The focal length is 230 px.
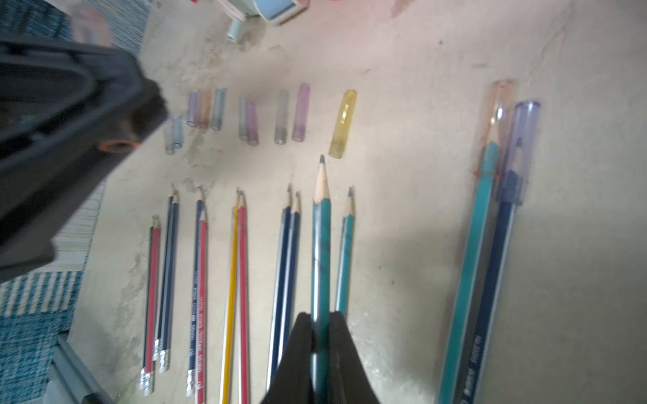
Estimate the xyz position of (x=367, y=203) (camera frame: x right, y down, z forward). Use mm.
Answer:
(32, 2, 152)

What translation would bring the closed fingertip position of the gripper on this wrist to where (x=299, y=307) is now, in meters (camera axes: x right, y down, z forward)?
(-0.015, 0.022, 0.070)

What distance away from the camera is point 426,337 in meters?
0.120

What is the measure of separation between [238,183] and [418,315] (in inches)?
7.33

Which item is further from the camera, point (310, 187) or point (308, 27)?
point (308, 27)

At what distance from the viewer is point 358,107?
0.170 metres

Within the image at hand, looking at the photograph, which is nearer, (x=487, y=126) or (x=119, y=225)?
(x=487, y=126)

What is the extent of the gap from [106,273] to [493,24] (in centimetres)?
54.7

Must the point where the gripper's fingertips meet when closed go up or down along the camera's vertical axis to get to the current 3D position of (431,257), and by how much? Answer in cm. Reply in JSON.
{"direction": "up", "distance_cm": 2.1}

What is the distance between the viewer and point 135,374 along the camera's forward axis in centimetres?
26.6

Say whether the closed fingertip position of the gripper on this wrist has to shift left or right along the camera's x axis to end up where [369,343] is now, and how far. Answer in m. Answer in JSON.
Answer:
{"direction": "right", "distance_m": 0.029}

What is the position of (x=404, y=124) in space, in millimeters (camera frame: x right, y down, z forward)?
(56, -46, 149)

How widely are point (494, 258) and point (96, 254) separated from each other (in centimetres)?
57.3

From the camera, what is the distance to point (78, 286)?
46.0 centimetres

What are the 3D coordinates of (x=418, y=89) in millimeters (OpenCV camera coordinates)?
(65, -67, 148)

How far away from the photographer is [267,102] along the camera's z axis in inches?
8.98

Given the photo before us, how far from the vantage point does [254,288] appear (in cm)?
19.1

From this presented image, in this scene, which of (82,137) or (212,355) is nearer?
(82,137)

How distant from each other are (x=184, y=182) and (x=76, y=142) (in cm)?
23.4

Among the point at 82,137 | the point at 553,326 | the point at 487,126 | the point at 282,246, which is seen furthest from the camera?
the point at 282,246

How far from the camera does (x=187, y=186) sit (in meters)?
0.280

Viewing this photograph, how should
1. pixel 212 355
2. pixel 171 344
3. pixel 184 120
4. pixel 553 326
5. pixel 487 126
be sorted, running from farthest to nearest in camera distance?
pixel 184 120 → pixel 171 344 → pixel 212 355 → pixel 487 126 → pixel 553 326

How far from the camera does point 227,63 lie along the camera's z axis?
28.6 cm

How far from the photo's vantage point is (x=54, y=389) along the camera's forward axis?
0.393 m

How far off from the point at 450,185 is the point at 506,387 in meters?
0.091

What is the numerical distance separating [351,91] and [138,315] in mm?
351

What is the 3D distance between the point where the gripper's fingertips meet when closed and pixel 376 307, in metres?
0.054
